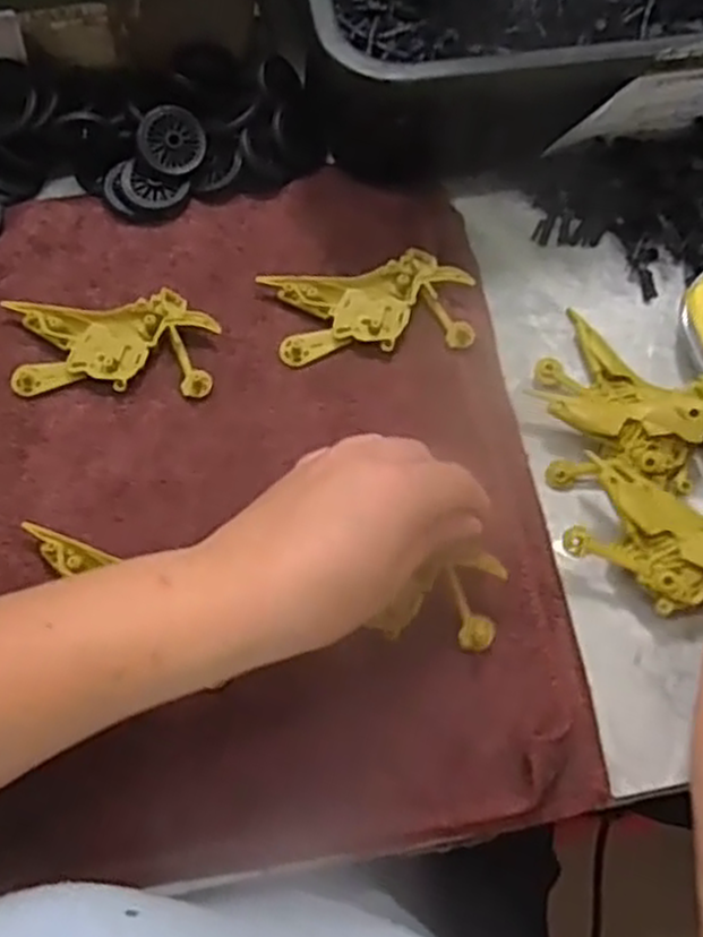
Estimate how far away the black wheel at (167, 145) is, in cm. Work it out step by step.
Edges: (172, 104), (172, 177)
Actual size ≈ 4.0 cm
Apparent size = 177 − 104 = 73 px
Focal length ≈ 860 px
Distance = focal length × actual size ÷ apparent size = 860 × 4.0 ÷ 73 = 47.1 cm
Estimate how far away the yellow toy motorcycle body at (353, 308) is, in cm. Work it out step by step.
Edges: (281, 301), (475, 279)
Actual size ≈ 10.0 cm
Apparent size = √((475 − 281)² + (301 − 279)²) = 195 px
Distance = focal length × actual size ÷ apparent size = 860 × 10.0 ÷ 195 = 44.1 cm
